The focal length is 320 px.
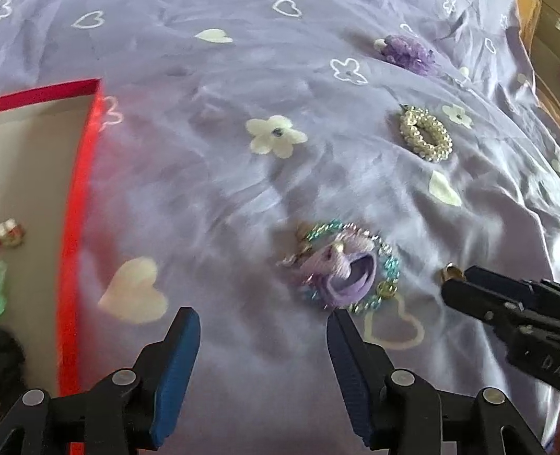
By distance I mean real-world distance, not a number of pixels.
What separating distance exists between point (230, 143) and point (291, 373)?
0.506 feet

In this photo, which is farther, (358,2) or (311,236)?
(358,2)

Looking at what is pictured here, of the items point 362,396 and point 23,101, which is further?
point 23,101

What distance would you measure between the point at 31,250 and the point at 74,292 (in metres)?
0.046

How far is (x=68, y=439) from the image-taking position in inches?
2.24

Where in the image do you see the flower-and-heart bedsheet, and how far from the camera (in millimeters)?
(225, 47), 273 millimeters

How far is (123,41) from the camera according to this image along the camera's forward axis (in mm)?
249

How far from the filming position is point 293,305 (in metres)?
0.167

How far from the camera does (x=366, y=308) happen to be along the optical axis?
0.171m

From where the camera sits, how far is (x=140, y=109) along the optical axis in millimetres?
224

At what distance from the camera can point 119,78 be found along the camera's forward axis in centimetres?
23.3

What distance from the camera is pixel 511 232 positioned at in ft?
0.752

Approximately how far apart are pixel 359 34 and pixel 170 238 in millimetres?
380

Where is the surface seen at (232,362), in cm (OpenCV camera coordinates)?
(-2.2, 6.4, 14.2)

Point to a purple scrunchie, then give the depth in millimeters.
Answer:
(409, 53), 341 millimeters

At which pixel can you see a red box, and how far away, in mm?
(82, 183), 164 mm

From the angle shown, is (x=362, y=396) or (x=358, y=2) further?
(x=358, y=2)

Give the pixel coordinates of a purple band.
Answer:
(342,268)

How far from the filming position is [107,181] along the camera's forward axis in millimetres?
185

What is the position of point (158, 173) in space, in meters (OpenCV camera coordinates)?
(-0.078, -0.035, 0.196)

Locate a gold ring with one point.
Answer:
(450, 272)

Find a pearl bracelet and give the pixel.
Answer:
[426,133]

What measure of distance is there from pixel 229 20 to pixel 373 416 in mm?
377
